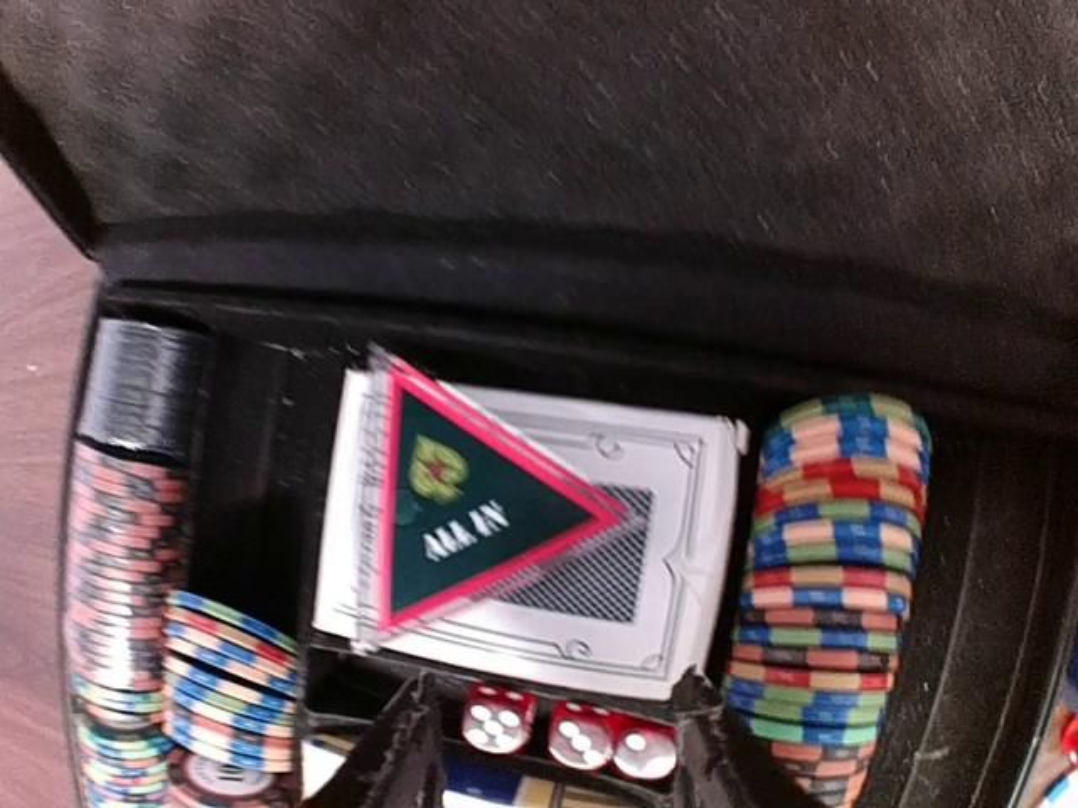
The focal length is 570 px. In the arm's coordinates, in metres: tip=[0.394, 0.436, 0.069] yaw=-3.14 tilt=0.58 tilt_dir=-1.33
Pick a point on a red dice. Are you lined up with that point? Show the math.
Red dice: at (499, 716)
Spot straight below the gripper: (571, 670)
Error right in the image: about -0.019 m
Error up in the image: about -0.017 m
Image right, in the arm's axes = (cos(yaw), sin(yaw)) = (cos(-3.14), sin(-3.14)) = (-1.000, -0.002)
Image up, in the arm's axes = (-sin(yaw), cos(yaw)) = (0.002, -1.000)
Move = error right * image right + error up * image up = -0.019 * (-1.000, -0.002) + (-0.017) * (0.002, -1.000) = (0.019, 0.017) m
Target = tip + move = (0.394, 0.436) + (0.019, 0.017) = (0.413, 0.453) m
Distance to move = sqrt(0.019^2 + 0.017^2) = 0.025 m
Lined up (within 0.02 m)? 0.025 >= 0.02, so no
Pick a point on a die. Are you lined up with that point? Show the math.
Die: at (581, 728)
Spot straight below the gripper: (571, 670)
Error right in the image: about 0.001 m
Error up in the image: about -0.019 m
Image right, in the arm's axes = (cos(yaw), sin(yaw)) = (cos(-3.14), sin(-3.14)) = (-1.000, -0.002)
Image up, in the arm's axes = (-sin(yaw), cos(yaw)) = (0.002, -1.000)
Move = error right * image right + error up * image up = 0.001 * (-1.000, -0.002) + (-0.019) * (0.002, -1.000) = (-0.001, 0.019) m
Target = tip + move = (0.394, 0.436) + (-0.001, 0.019) = (0.393, 0.455) m
Distance to move = sqrt((-0.001)^2 + 0.019^2) = 0.019 m
Lined up (within 0.02 m)? 0.019 < 0.02, so yes
